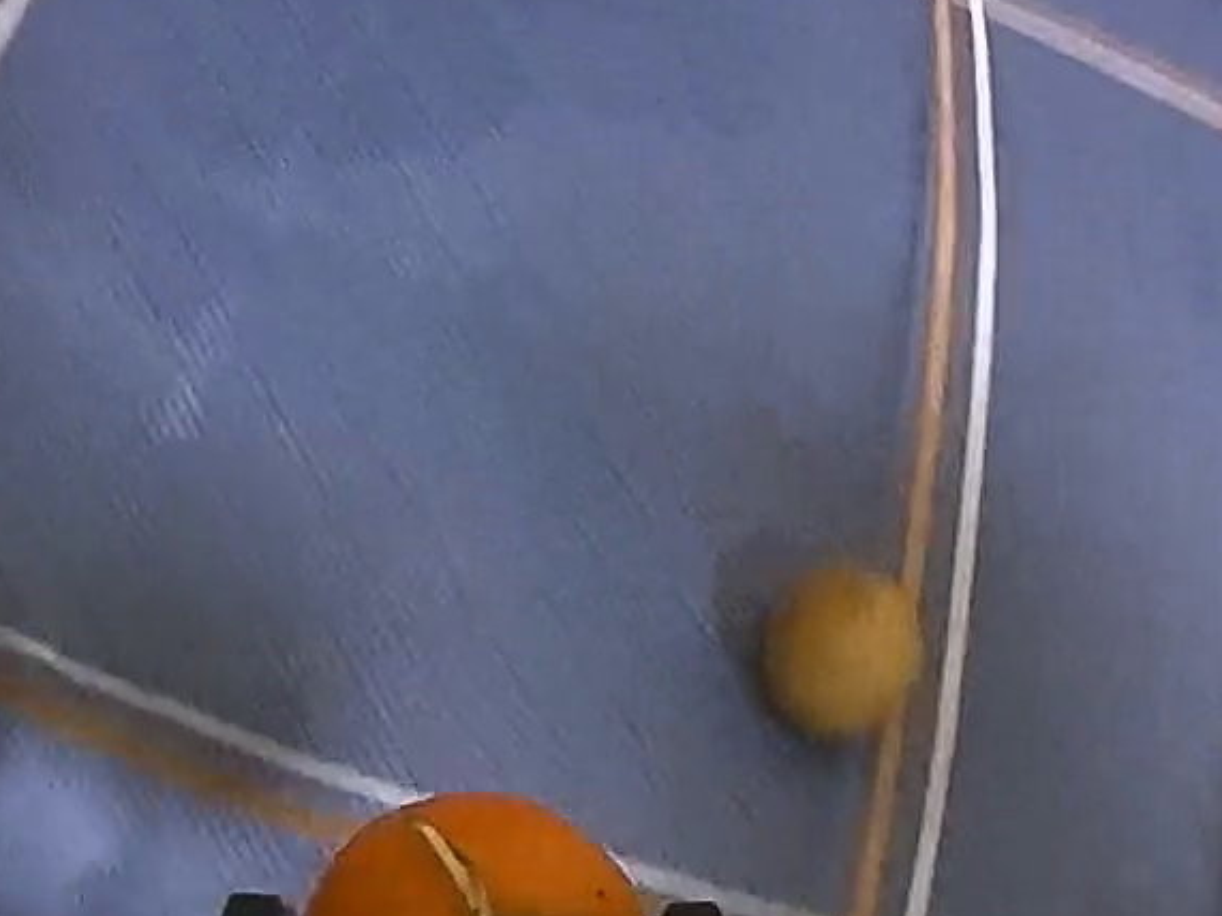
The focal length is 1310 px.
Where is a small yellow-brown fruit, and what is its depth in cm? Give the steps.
Position in the image: (837, 655)
Edges: (837, 559), (837, 743)
Size in the image = 743 − 559 = 184 px
Real size ≈ 2.9 cm
Depth = focal length × real size ÷ size in the image = 1310 × 2.9 ÷ 184 = 20.6 cm
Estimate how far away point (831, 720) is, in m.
0.197
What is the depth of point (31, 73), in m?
0.232
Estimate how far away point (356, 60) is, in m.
0.243
